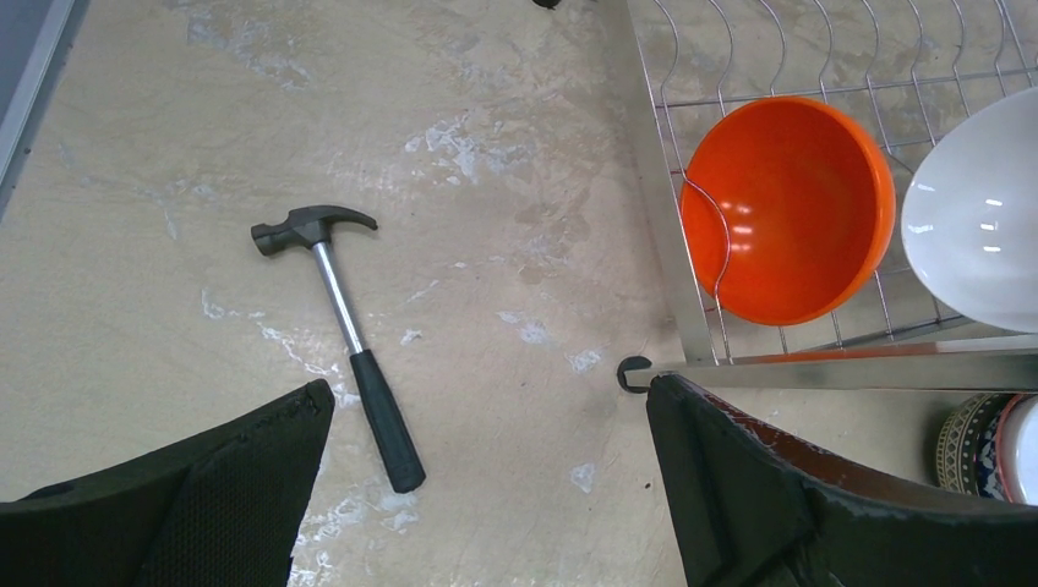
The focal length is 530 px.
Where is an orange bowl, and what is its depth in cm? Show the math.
Position in the image: (791, 170)
Endpoints: (762, 101), (816, 317)
Size in the image = √((816 − 762)² + (317 − 101)²) = 223 px
Real size ≈ 10.8 cm
Distance from the camera = focal length × real size / size in the image = 530 × 10.8 / 223 = 25.7 cm
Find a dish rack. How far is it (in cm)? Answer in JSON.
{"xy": [910, 61], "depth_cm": 41.4}
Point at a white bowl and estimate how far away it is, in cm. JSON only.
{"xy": [971, 198], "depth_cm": 26.5}
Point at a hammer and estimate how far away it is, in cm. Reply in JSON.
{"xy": [304, 231], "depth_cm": 28.6}
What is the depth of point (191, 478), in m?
0.085
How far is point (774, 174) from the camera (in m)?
0.270
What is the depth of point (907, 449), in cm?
36.7
